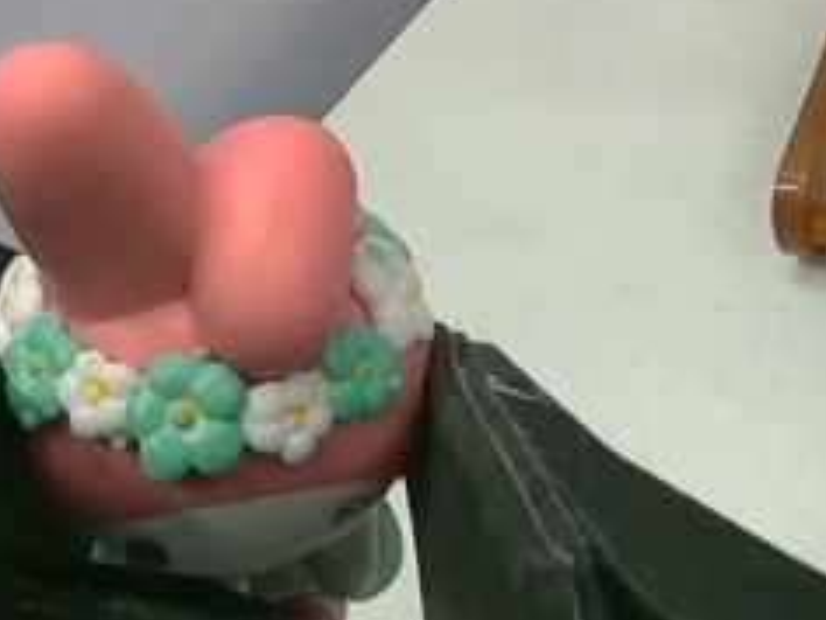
Does the pink bunny toy measure less than 9cm from side to side? Reply YES or NO. YES
What distance separates the pink bunny toy from the camera? 12.0cm
Tell me the distance from the viewpoint to the flower collar. 12.0cm
